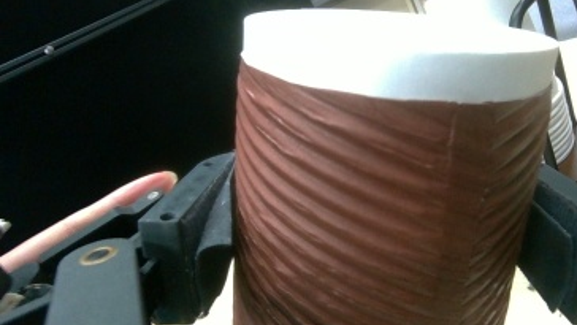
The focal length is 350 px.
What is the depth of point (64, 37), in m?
1.052
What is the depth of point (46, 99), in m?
1.034
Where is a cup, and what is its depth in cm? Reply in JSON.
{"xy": [381, 156], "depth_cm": 5.5}
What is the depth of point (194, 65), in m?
1.321
